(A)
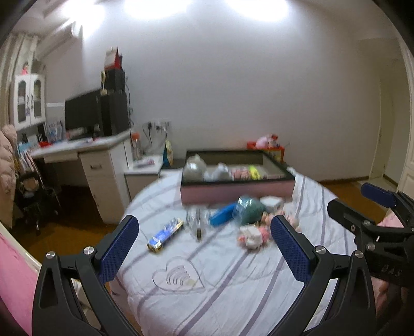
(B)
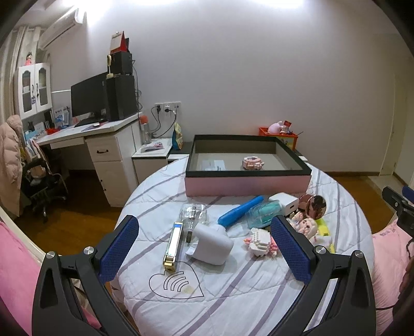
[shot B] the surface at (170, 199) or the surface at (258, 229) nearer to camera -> The surface at (258, 229) sits closer.
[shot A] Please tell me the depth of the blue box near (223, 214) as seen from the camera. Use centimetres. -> About 29 centimeters from the camera.
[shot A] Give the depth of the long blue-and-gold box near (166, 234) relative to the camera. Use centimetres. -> Roughly 25 centimeters.
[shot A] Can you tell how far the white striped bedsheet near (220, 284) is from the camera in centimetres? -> Looks like 17 centimeters.
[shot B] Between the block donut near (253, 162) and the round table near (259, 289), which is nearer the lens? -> The round table is the nearer one.
